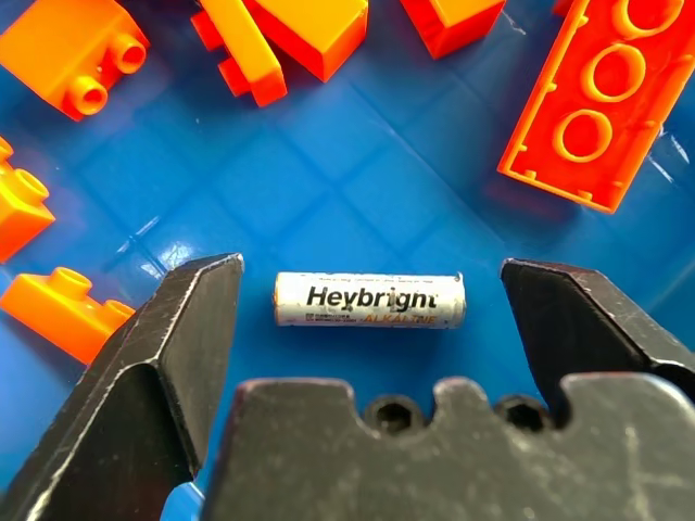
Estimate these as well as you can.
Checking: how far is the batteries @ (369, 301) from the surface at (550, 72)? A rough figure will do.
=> 3 inches
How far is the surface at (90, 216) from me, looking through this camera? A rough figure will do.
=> 4 inches
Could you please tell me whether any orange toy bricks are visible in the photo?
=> Yes, several orange toy bricks are visible.
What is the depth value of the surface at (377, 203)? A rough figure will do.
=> 5 inches
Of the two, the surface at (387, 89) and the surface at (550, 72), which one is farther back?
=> the surface at (387, 89)
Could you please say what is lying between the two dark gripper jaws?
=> A white battery labelled Heybright is lying on the blue surface between the two jaws.
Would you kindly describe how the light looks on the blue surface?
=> The blue surface is brightly lit, with some shiny white reflections on it.
